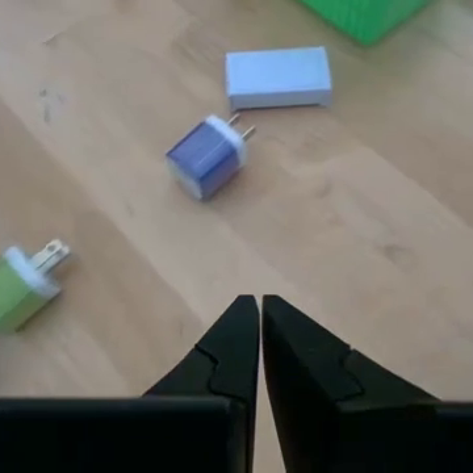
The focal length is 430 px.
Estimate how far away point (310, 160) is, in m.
0.251
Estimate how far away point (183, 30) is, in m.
0.298
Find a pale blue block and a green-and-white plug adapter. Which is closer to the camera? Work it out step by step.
Pale blue block: pixel (276, 78), depth ≈ 25.5 cm
Green-and-white plug adapter: pixel (13, 288), depth ≈ 20.2 cm
Comparison: 20.2 < 25.5
Closer: green-and-white plug adapter
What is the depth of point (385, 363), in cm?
20.5
